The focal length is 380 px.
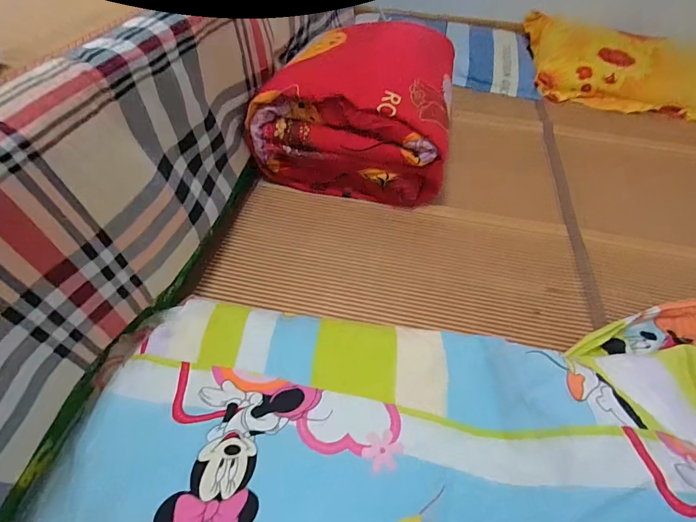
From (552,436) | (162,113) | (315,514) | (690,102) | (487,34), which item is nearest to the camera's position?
(315,514)

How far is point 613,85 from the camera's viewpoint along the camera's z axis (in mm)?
1076

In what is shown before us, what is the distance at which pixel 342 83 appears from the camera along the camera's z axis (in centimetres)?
74.7

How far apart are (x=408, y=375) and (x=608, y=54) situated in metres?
1.176

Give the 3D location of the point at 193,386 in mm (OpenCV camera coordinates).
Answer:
(-199, 162, 491)

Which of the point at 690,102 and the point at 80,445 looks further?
the point at 690,102

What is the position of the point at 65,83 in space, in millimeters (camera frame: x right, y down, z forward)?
(-289, -181, 390)

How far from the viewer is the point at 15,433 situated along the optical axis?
39.8 cm

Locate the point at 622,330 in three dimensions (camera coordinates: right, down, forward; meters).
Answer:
(0.442, 0.111, 0.614)

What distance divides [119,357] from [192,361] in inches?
4.56

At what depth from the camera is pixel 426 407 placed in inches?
19.90

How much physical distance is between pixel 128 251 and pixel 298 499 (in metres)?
0.359

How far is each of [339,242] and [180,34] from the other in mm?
452

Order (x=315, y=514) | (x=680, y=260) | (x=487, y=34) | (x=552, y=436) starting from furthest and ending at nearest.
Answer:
(x=487, y=34)
(x=680, y=260)
(x=552, y=436)
(x=315, y=514)

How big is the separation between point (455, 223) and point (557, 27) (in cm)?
96.3

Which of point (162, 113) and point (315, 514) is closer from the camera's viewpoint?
point (315, 514)

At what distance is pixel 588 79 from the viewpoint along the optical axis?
109.3 cm

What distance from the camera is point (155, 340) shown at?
53.9 centimetres

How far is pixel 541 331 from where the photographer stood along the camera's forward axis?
64.0 centimetres

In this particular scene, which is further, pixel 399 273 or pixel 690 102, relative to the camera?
pixel 690 102

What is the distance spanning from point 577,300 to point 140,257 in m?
0.708

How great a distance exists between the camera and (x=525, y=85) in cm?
114.5

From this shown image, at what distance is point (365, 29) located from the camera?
881mm
